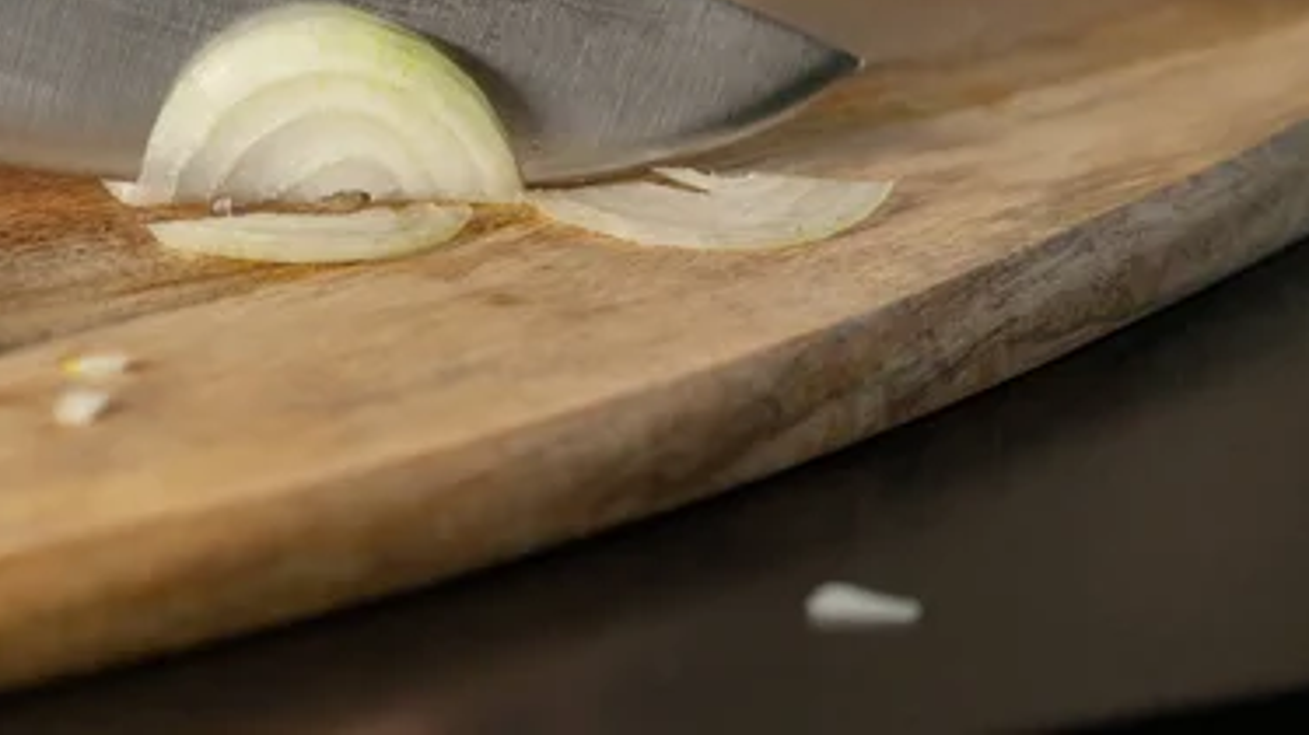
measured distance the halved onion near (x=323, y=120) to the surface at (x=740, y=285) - 3 in
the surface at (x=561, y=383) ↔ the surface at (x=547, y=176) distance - 3 in
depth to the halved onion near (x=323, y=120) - 23 in
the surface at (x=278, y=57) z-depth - 23 in
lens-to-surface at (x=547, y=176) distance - 24 in
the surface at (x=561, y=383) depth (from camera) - 21 in
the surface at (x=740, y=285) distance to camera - 22 in
